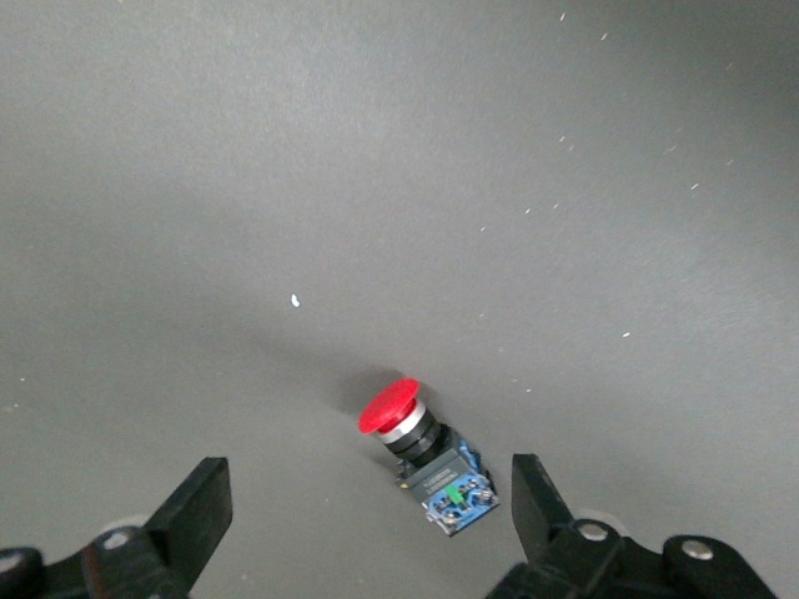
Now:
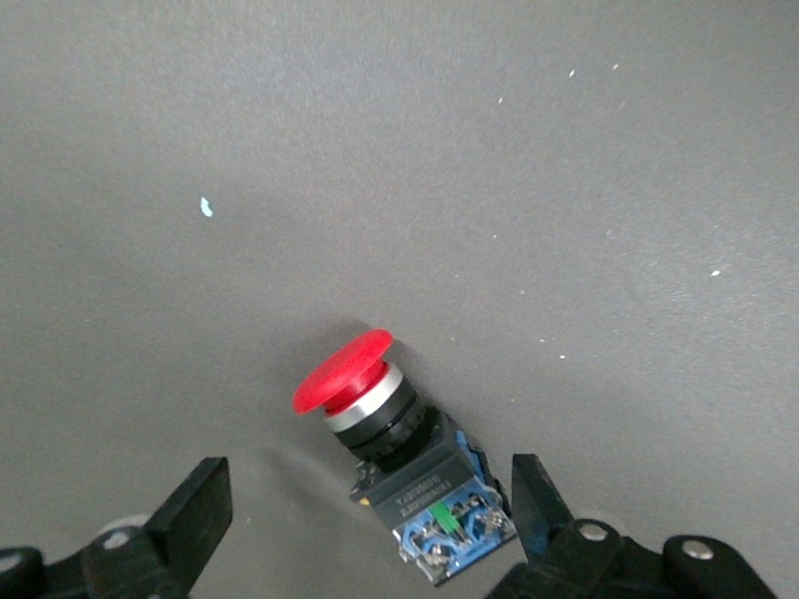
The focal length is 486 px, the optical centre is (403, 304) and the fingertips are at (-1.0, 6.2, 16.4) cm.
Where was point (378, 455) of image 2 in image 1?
[412, 457]
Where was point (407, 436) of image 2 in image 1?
[429, 445]
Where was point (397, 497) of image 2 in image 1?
[424, 482]
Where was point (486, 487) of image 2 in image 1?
[479, 475]
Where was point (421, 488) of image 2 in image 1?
[439, 477]
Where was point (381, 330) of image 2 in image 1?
[411, 378]
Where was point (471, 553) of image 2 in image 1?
[471, 516]
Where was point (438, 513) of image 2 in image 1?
[450, 492]
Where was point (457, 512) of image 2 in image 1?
[461, 491]
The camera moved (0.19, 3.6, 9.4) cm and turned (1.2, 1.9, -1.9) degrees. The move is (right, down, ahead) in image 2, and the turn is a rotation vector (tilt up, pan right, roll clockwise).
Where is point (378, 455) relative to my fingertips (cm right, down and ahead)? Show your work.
Same point in image 1: (412, 457)
Lens distortion: small
Corrected for the turn = (412, 457) rotated by (-1.2, -1.9, 1.9) degrees = (391, 468)
Shift in x = 391 − 378 = 13 px
Pixels from centre = 391 − 403 = -12 px
Depth = (focal length × move right − pixels from centre × move ahead) ÷ shift = (486 × 0.19 − (-12) × 9.4) ÷ 13 = (92.34 − (-112.8)) ÷ 13 = 205.14 ÷ 13 = 15.8 cm
Right of the camera = (x − centre x) × depth ÷ focal length = (378 − 403) × 15.8 ÷ 486 = -0.8 cm
Down from the camera = (y − centre y) × depth ÷ focal length = (455 − 304) × 15.8 ÷ 486 = 4.9 cm
Offset = (right, down, depth) − fingertips = (-0.8, 4.9, 15.8) − (-1.0, 6.2, 16.4) = (0.2, -1.3, -0.6) cm
Would the fingertips close on that exact spot? maybe
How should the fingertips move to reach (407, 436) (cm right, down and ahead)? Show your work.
Same point in image 1: (429, 445)
Lens distortion: small
Corrected for the turn = (429, 445) rotated by (-1.2, -1.9, 1.9) degrees = (408, 456)
Shift in y = 456 − 436 = 20 px
Pixels from centre = 456 − 304 = 152 px
Depth = (focal length × move down − pixels from centre × move ahead) ÷ shift = (486 × 3.6 − 152 × 9.4) ÷ 20 = (1749.6 − 1428.8) ÷ 20 = 320.8 ÷ 20 = 16.0 cm
Right of the camera = (x − centre x) × depth ÷ focal length = (407 − 403) × 16.0 ÷ 486 = 0.1 cm
Down from the camera = (y − centre y) × depth ÷ focal length = (436 − 304) × 16.0 ÷ 486 = 4.3 cm
Offset = (right, down, depth) − fingertips = (0.1, 4.3, 16.0) − (-1.0, 6.2, 16.4) = (1.1, -1.9, -0.4) cm
Would the fingertips close on that exact spot? no
